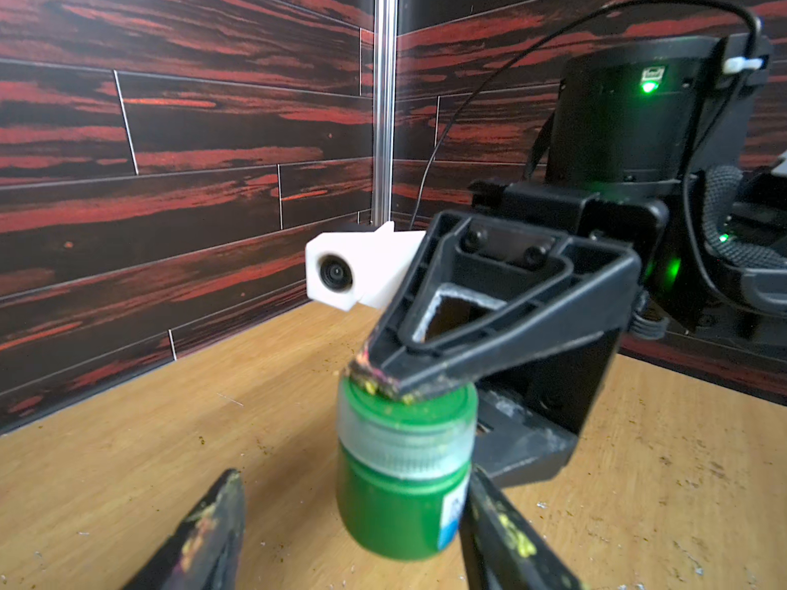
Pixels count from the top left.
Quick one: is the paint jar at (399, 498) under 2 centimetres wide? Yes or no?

No

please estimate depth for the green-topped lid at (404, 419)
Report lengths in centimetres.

Approximately 7.6 centimetres

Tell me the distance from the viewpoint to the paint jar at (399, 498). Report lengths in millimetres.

Approximately 78 millimetres

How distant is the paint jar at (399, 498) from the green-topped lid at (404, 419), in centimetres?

Approximately 1.8 centimetres

